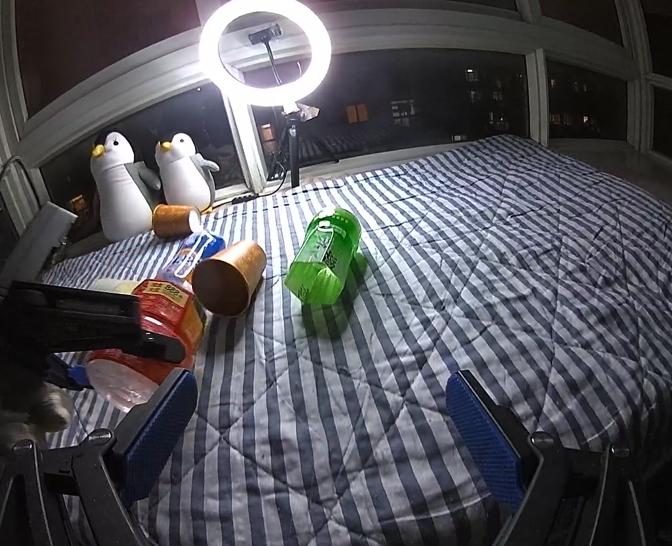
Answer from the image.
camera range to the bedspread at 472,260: 14.1 inches
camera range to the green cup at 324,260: 12.2 inches
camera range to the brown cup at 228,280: 12.9 inches
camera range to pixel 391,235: 17.3 inches
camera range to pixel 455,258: 14.3 inches
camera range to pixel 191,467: 7.6 inches
